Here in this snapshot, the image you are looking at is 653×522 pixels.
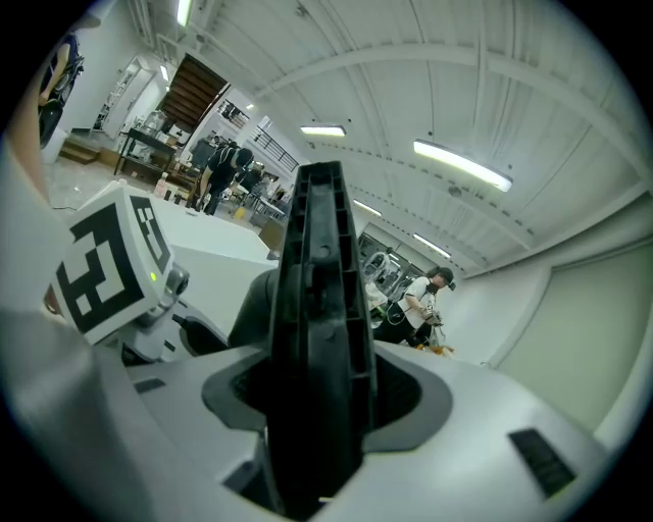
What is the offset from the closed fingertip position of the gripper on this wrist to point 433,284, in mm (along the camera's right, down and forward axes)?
(1122, 187, 1332)

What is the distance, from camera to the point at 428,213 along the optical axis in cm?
335.4

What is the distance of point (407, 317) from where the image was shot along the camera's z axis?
4.734 ft

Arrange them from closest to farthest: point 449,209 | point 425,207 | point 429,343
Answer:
point 429,343
point 449,209
point 425,207

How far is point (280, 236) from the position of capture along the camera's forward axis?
226.6cm

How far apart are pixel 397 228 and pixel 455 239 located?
1.714 metres

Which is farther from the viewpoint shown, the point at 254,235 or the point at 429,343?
the point at 429,343

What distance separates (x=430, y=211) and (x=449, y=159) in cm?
224.0

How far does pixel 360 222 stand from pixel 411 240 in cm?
178.5

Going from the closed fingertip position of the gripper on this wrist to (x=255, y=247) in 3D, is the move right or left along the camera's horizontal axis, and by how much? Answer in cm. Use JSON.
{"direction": "left", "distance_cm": 68.4}

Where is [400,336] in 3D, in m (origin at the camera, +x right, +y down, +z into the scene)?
(0.795, 0.816, 1.498)

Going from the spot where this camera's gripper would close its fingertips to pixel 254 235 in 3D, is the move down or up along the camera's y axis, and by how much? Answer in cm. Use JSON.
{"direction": "up", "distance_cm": 37.3}

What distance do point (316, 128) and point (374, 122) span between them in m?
1.103

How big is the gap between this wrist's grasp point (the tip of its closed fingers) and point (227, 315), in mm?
1423

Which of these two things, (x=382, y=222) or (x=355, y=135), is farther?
(x=382, y=222)

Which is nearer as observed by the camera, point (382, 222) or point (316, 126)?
point (316, 126)

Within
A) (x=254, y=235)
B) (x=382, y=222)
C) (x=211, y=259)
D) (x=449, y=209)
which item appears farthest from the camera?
(x=382, y=222)

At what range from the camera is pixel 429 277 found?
1519mm

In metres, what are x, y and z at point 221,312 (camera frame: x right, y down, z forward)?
(-0.896, 0.426, 1.127)

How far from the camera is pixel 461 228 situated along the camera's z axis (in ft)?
9.153

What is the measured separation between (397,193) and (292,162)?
4048 millimetres

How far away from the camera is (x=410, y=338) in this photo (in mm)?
2393

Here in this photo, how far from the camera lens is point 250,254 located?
1191 millimetres

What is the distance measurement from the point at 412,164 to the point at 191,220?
315.8cm

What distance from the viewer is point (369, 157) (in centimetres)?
276.8

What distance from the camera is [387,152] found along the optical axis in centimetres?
235.6

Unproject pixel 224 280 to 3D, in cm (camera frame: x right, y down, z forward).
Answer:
(-75.3, 13.6, 100.8)
